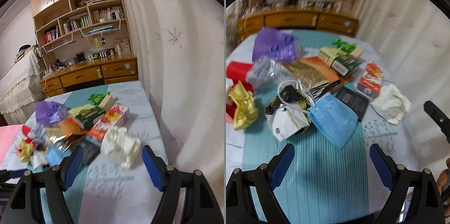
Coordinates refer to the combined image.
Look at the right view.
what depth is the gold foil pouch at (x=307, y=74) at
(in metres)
0.182m
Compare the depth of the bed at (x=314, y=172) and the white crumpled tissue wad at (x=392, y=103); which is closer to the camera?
the bed
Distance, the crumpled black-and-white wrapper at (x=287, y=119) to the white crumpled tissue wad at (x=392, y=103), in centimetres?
20.1cm
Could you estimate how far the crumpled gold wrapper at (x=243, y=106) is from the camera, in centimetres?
11.3cm
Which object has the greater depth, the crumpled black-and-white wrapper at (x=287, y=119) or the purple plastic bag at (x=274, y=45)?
the purple plastic bag
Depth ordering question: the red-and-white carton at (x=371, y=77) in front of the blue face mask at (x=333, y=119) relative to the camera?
no
